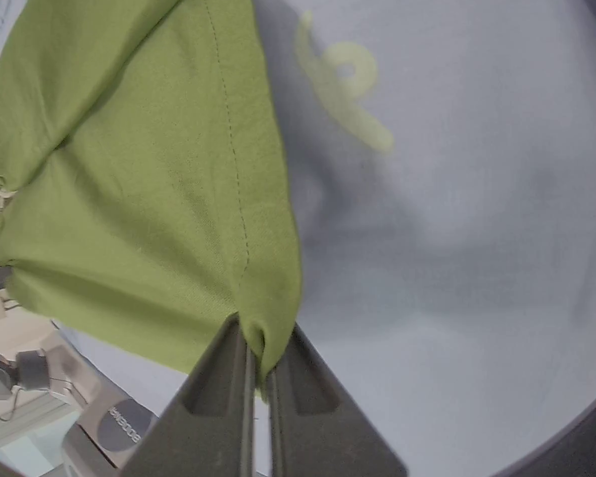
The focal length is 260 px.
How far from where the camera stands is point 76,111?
0.116 metres

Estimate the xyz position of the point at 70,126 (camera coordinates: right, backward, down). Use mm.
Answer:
(-154, -125, -70)

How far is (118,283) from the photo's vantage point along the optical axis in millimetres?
153

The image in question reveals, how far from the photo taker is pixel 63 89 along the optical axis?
0.112 m

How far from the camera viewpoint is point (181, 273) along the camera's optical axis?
0.421 feet

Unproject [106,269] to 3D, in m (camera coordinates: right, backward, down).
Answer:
(-0.129, -0.153, 0.027)

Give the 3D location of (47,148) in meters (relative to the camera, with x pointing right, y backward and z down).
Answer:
(-0.190, -0.134, -0.059)

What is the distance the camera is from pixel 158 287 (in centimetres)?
13.9

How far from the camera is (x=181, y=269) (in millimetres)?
128

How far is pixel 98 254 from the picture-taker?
150 mm

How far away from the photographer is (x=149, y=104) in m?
0.107

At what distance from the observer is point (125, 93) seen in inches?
4.31

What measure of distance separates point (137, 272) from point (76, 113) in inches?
4.40
